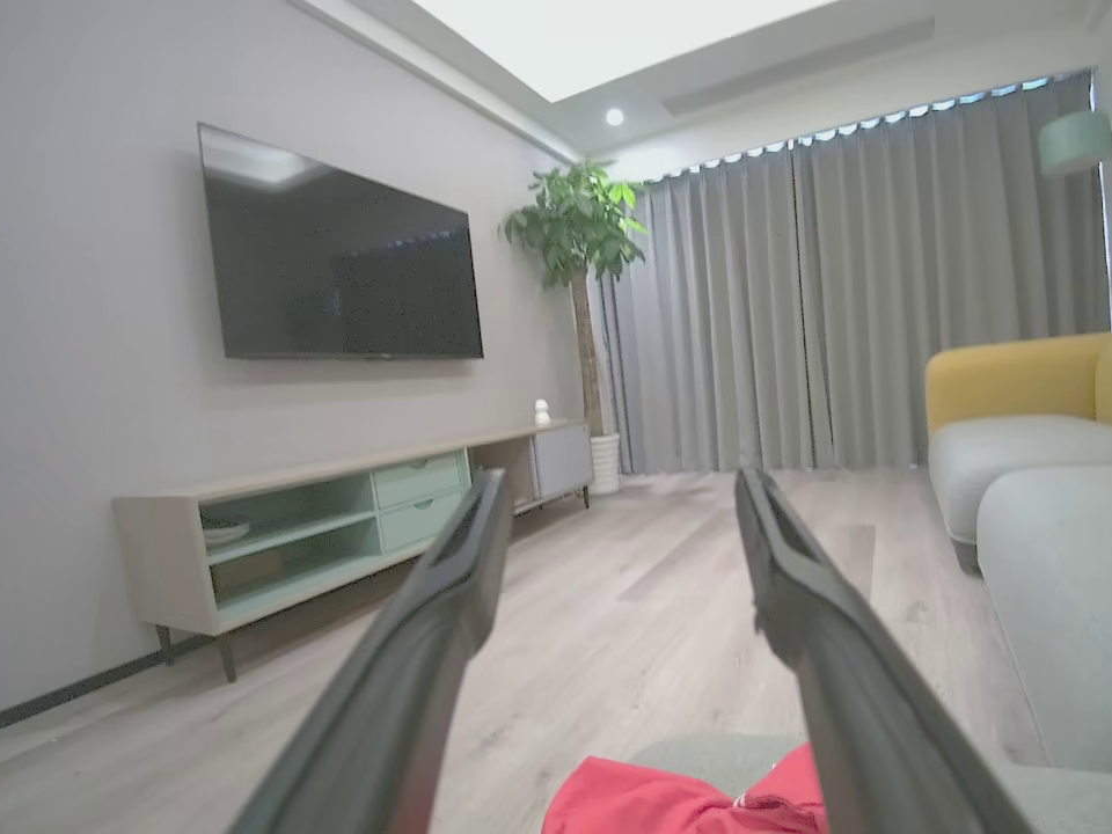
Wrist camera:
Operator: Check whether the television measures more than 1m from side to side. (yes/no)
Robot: No.
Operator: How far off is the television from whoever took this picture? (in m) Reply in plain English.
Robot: 2.11m.
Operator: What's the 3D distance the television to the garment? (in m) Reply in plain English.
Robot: Roughly 2.25m in a straight line.
